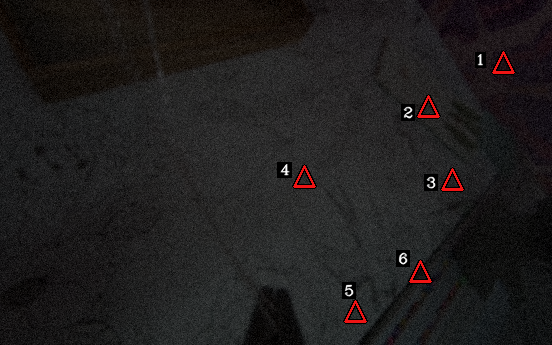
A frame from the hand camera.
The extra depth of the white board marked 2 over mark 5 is 177 mm.
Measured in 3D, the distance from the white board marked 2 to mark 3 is 128 mm.
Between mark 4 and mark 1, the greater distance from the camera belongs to mark 1.
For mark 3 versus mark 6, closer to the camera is mark 6.
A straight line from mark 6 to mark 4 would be 201 mm long.
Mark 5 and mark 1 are 626 mm apart.
